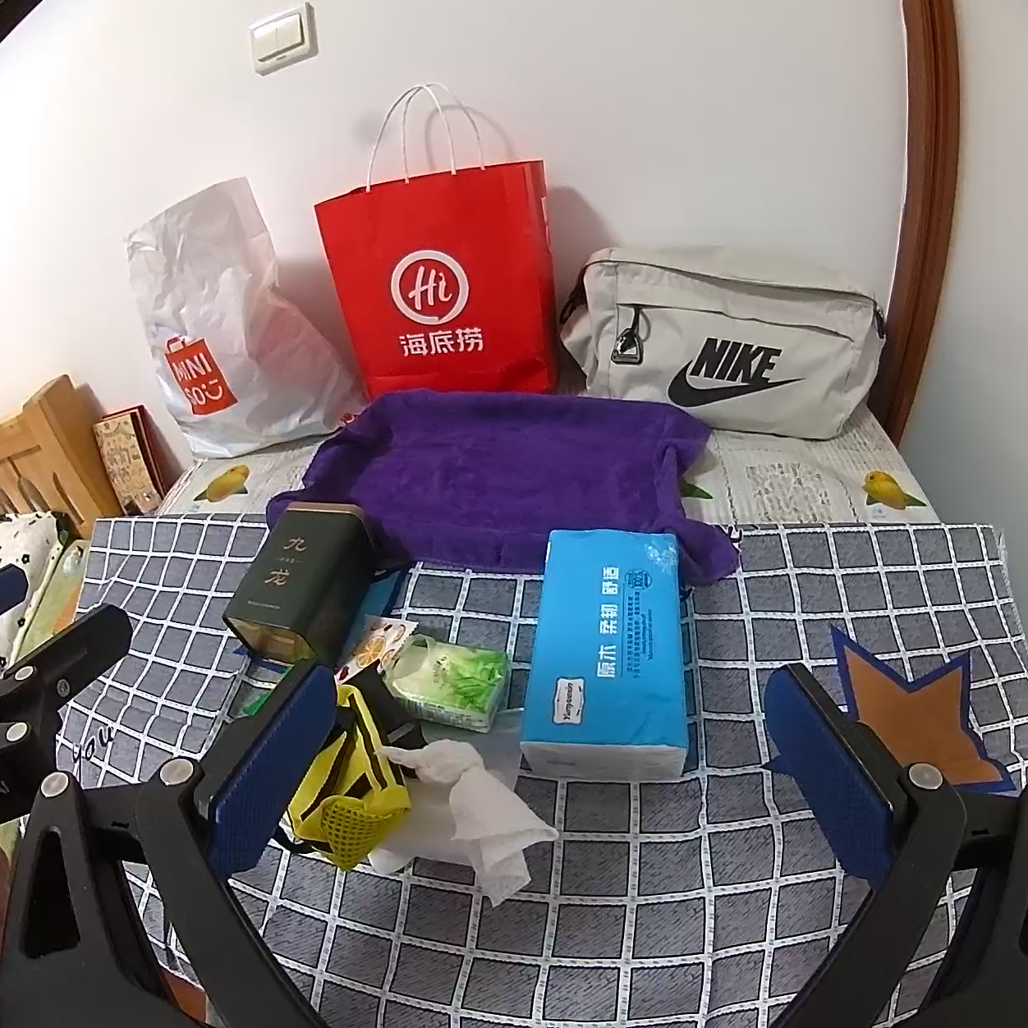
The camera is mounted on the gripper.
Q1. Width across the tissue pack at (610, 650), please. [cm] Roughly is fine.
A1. Around 9 cm across.

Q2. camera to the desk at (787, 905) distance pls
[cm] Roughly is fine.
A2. It's 19 cm away.

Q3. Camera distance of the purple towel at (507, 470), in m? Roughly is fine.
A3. The camera is 0.49 m from the purple towel at (507, 470).

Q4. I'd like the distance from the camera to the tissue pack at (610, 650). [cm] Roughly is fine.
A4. About 27 cm.

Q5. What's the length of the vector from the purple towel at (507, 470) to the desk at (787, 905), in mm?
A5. I get 426 mm.

